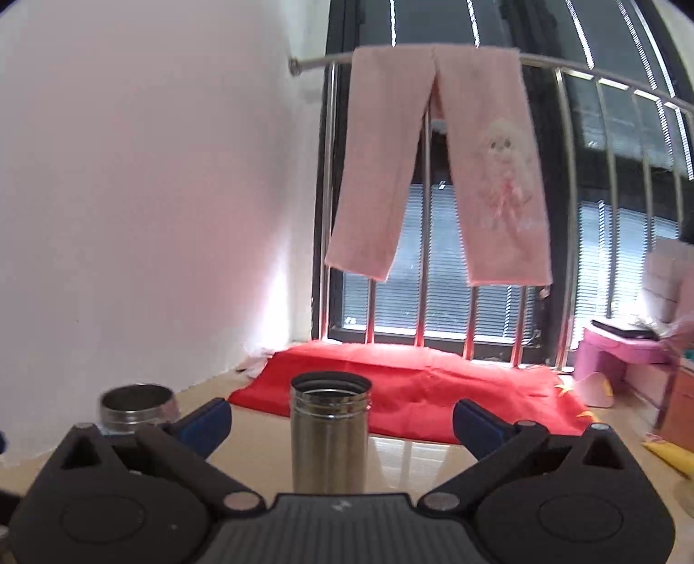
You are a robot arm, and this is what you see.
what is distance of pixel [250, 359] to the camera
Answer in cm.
78.7 cm
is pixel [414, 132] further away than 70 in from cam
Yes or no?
no
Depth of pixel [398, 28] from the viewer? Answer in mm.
965 mm
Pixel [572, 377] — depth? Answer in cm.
70.9 cm
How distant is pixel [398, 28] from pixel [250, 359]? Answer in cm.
119.4 cm
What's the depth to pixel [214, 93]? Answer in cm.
60.1 cm
